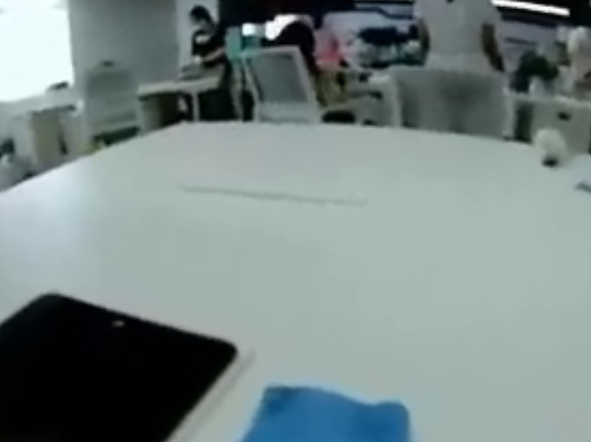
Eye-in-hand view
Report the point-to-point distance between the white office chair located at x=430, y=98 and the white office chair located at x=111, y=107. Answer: Roughly 2941 mm
